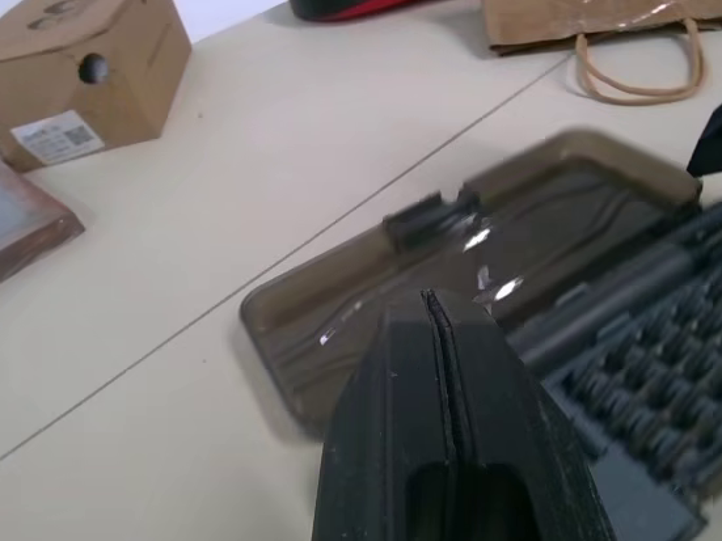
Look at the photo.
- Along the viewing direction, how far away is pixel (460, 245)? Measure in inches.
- approximately 9.4 inches
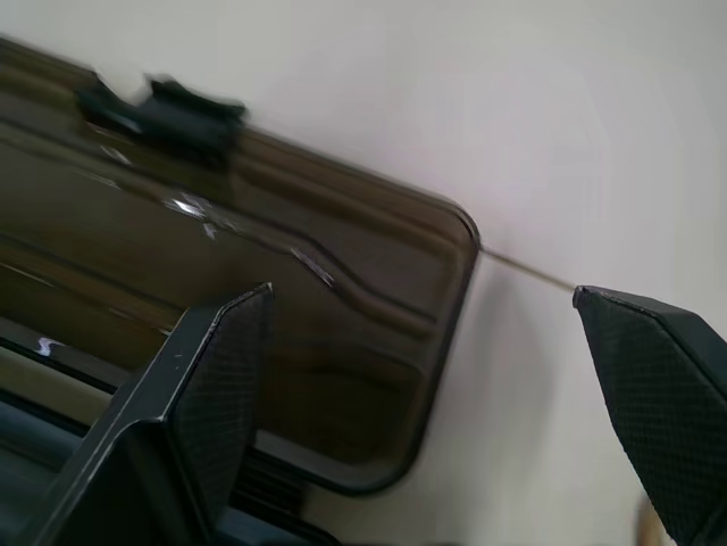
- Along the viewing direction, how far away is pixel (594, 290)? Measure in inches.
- approximately 3.7 inches
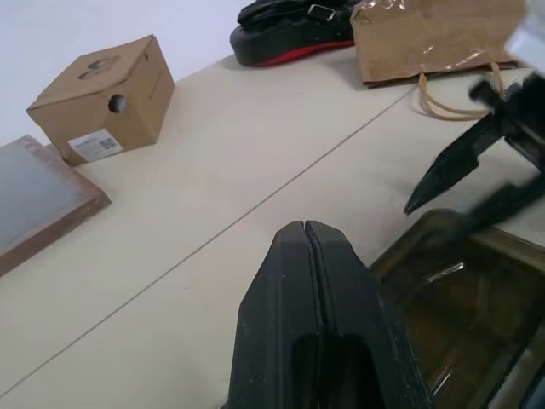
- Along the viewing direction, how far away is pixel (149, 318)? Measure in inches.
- approximately 8.6 inches
